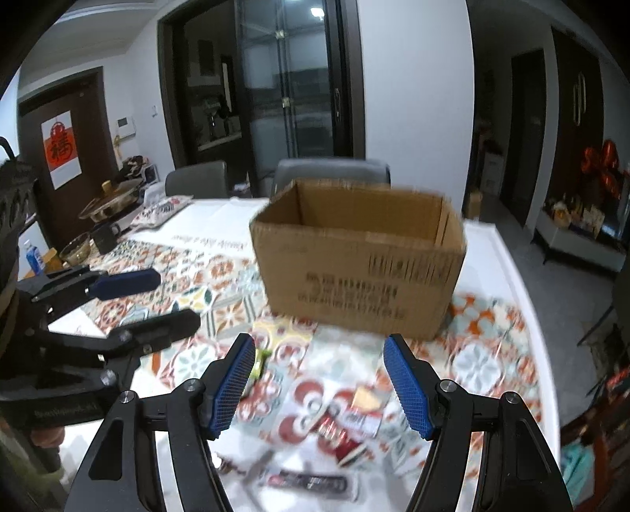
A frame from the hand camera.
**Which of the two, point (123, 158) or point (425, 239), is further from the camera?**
point (123, 158)

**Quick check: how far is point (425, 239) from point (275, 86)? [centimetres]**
147.9

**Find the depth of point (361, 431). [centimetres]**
21.3

